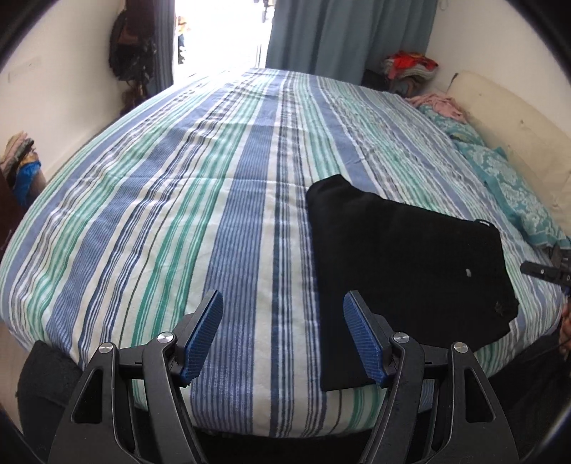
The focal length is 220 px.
### From the camera, how far is the bed at pixel [213, 221]?
around 26.4 centimeters

### How far into the scene is pixel [440, 176], counting from the camera?
around 52.4 centimeters

### Need to know the nearer one: pixel [281, 67] or pixel [352, 300].
pixel [352, 300]

### Which would the camera see as farther away: pixel [201, 134] or pixel [126, 89]?
pixel [126, 89]

### For this image, determine the depth of pixel [389, 300].
around 18.7 centimeters

### camera to pixel [289, 97] distance pls
around 72.6 centimeters

### Please compute the straight-line distance between pixel [201, 134] and the bed at pixel [213, 221].
around 28.6 centimeters

